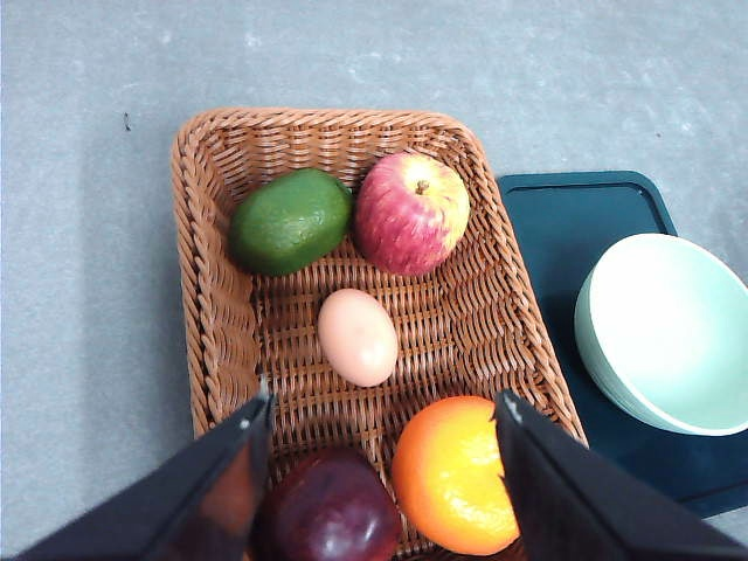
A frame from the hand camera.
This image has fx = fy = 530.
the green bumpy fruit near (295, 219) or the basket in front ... green bumpy fruit
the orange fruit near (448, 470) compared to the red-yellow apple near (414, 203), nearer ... orange fruit
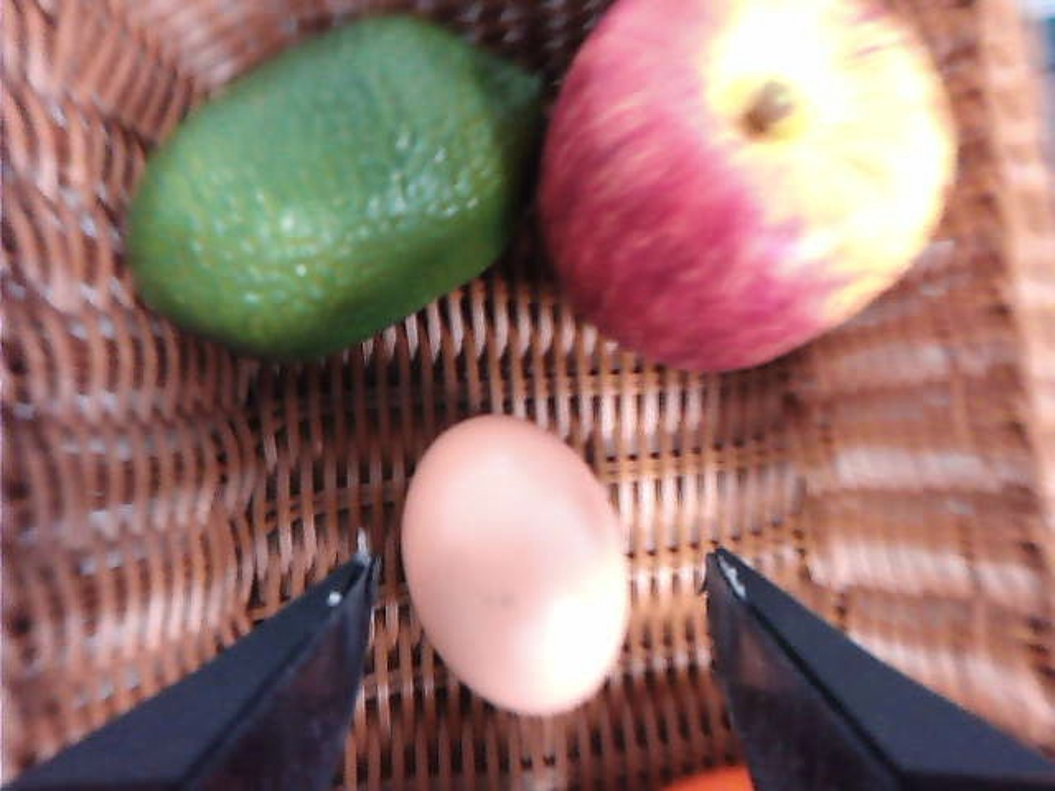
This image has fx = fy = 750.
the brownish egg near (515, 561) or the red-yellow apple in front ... red-yellow apple
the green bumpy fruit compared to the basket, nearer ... green bumpy fruit
